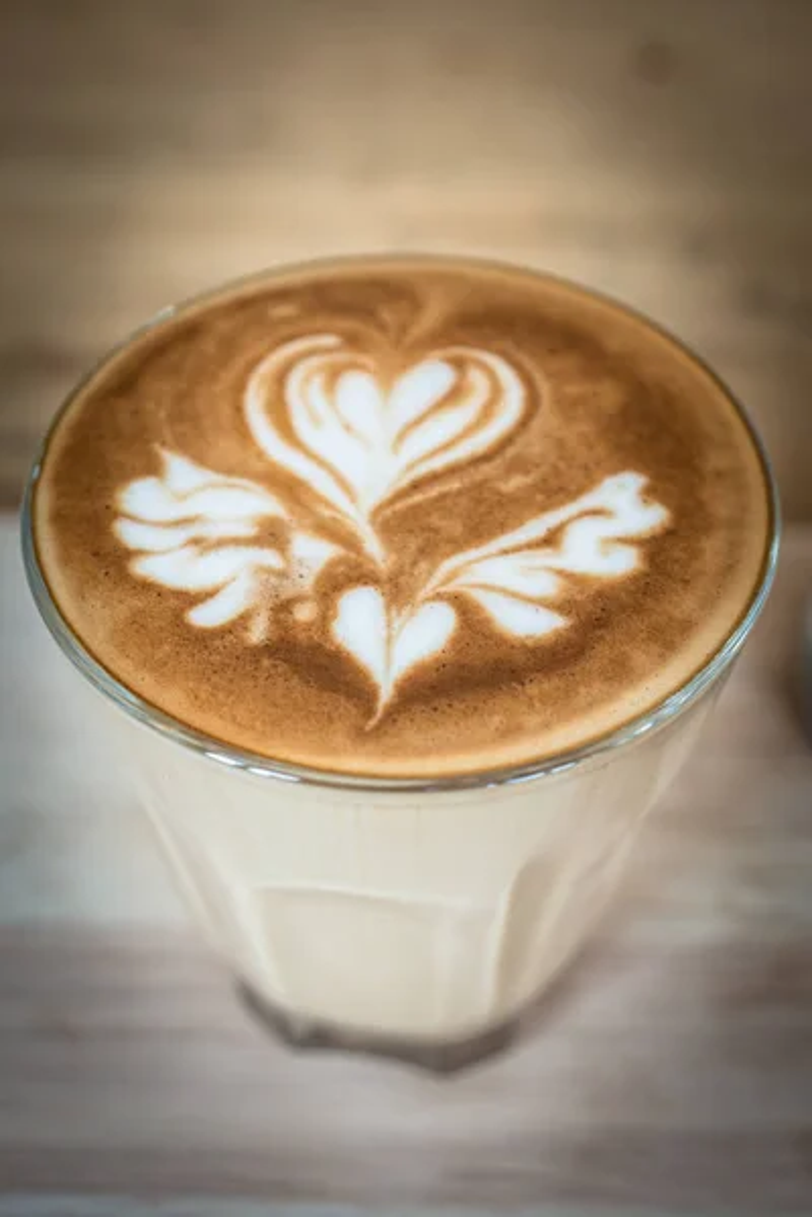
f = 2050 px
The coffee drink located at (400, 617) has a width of 3.5 in.
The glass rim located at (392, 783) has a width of 3.4 in.
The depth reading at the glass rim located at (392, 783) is 9.0 in.
